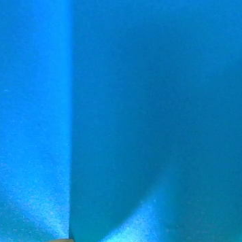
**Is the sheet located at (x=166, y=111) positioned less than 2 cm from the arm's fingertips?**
no

